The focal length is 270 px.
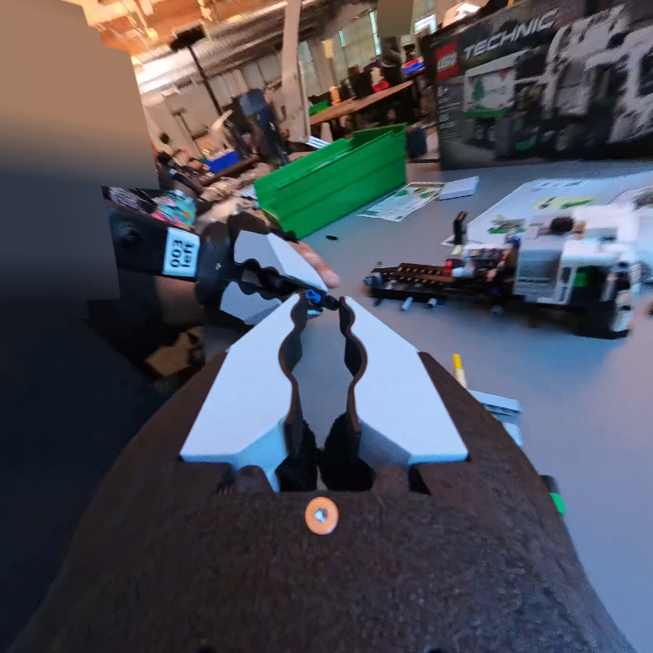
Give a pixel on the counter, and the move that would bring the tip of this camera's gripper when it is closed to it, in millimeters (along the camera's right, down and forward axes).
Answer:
(530,371), offset (144, 47, 41)

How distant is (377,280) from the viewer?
309 millimetres

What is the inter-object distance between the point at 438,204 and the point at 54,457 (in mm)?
537

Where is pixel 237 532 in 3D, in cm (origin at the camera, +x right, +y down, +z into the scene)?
(-1.5, 3.6, 4.7)

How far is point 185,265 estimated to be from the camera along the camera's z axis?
0.24 m

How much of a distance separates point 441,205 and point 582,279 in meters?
0.30

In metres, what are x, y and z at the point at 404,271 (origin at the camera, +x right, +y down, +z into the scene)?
(0.085, -0.060, 0.300)

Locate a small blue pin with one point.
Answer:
(311, 294)

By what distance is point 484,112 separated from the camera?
17.43 inches

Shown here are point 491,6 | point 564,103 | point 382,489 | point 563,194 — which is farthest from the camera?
point 491,6

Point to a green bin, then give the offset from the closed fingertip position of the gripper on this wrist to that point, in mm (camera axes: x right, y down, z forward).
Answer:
[335, 183], offset (18, -251, 358)

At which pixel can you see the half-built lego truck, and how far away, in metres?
[530,275], 0.194 metres

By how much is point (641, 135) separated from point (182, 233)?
541 mm

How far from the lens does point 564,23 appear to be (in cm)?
32.9

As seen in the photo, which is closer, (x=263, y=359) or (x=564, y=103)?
(x=263, y=359)

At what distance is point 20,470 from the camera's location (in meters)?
0.18

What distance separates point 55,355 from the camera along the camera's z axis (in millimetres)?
231

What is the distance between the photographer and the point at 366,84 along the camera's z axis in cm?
389.7

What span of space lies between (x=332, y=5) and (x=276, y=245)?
7134mm

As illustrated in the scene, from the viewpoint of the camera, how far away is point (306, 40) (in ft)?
16.07

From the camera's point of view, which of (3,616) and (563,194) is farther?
(563,194)
